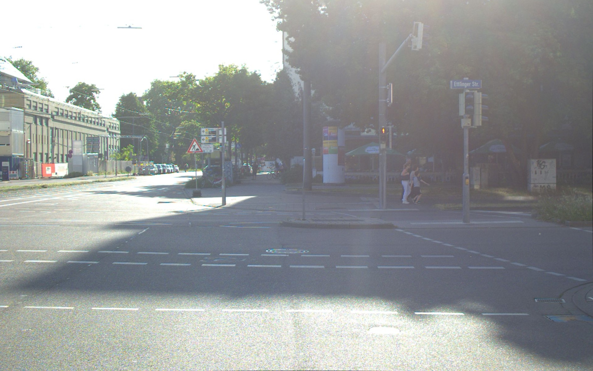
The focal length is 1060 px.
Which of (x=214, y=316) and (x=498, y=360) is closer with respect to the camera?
(x=498, y=360)

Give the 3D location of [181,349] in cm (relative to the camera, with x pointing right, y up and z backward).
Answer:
(-96, -141, -899)

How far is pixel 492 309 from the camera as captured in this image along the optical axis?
12014 millimetres

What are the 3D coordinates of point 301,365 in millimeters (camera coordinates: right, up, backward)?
(59, -1467, -8512)

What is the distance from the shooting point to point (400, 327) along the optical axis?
1059 cm

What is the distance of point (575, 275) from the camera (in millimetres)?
15553

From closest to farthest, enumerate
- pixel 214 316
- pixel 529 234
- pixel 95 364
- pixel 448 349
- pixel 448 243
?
pixel 95 364 → pixel 448 349 → pixel 214 316 → pixel 448 243 → pixel 529 234

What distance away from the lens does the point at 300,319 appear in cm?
1089

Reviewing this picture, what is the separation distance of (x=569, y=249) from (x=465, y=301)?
742cm

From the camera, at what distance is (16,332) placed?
31.9 ft

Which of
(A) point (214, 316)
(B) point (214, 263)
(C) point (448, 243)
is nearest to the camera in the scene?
(A) point (214, 316)

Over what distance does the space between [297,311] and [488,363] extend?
330 centimetres

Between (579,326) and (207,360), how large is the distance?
167 inches

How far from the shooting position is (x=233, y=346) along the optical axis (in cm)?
920

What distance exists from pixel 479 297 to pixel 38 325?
18.3 ft

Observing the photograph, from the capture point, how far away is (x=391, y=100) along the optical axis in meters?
40.6

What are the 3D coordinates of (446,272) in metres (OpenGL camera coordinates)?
(2.27, -1.35, -15.82)

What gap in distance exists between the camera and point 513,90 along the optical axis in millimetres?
42735

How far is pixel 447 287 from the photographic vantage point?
14226mm

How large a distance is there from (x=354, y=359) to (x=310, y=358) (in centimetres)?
37

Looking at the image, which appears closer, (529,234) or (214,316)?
(214,316)

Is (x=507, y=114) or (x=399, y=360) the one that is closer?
(x=399, y=360)

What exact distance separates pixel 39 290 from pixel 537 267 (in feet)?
25.6
